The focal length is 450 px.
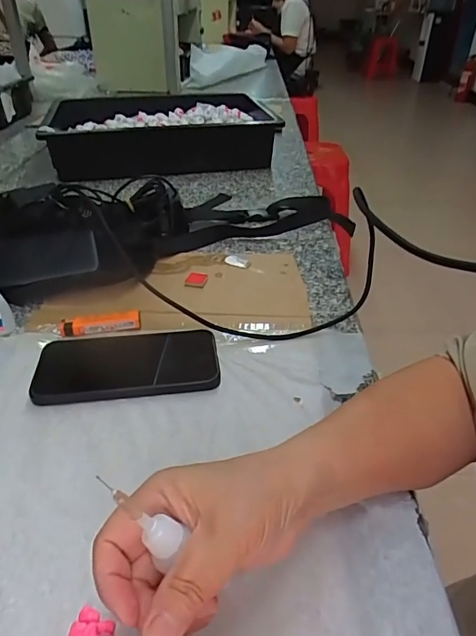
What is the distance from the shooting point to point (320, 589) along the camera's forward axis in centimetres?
26.9

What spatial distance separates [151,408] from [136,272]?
207 millimetres

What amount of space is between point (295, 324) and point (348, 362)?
75mm

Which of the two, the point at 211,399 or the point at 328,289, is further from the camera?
the point at 328,289

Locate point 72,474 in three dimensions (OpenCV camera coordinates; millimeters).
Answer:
(-122, 115, 333)

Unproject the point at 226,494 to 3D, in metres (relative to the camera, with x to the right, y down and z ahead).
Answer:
(-0.005, 0.088, 0.223)

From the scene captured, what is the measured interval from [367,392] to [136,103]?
0.954 meters

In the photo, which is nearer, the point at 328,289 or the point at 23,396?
the point at 23,396

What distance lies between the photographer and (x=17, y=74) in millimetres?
1305

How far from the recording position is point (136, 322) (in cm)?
47.3

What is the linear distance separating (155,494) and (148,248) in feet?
1.348

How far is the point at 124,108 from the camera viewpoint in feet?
3.372

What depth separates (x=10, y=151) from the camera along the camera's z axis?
3.354ft

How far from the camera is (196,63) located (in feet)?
5.480

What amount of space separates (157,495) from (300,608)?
117 mm

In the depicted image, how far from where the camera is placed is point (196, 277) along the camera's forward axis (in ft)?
1.825

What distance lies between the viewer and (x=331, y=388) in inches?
15.79

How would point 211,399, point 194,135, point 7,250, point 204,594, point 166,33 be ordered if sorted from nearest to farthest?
1. point 204,594
2. point 211,399
3. point 7,250
4. point 194,135
5. point 166,33

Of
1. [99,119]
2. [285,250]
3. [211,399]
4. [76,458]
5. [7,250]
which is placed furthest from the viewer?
[99,119]

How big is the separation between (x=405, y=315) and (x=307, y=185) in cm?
84.4

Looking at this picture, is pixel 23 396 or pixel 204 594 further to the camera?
pixel 23 396

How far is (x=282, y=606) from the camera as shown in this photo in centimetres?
26.5

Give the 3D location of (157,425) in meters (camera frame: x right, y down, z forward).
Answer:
(-0.066, 0.088, 0.369)
